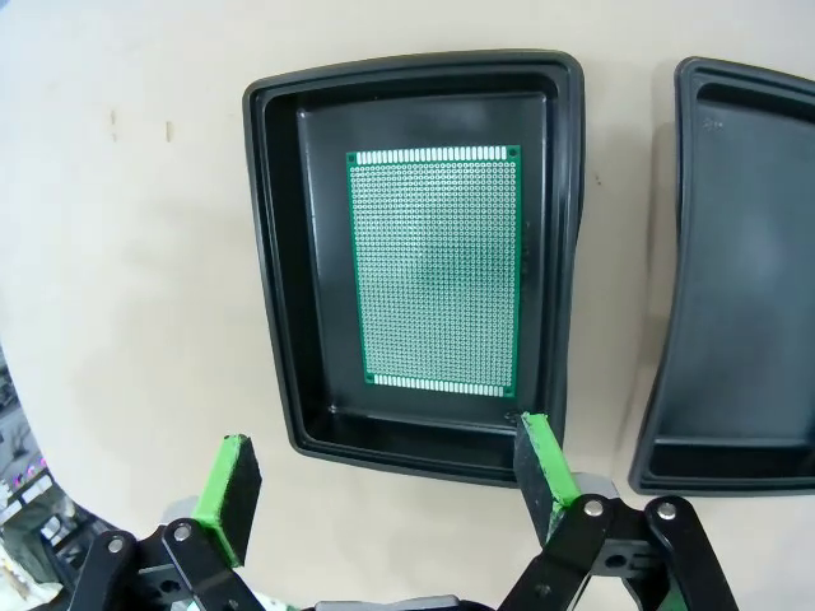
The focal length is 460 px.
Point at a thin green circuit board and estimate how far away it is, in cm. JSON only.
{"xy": [434, 210], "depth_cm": 20.1}
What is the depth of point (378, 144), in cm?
19.7
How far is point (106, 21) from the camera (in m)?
0.214
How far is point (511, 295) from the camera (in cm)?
20.4
